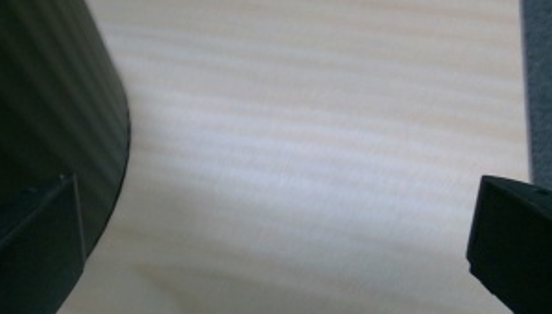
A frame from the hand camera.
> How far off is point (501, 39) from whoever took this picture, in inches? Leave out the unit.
8.0
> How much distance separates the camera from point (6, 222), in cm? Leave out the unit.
6.1
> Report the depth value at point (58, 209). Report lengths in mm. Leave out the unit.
72
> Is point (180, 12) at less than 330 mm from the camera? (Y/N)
Y
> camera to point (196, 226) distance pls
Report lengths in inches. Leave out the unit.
6.3
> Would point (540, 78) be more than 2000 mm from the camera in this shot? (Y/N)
N
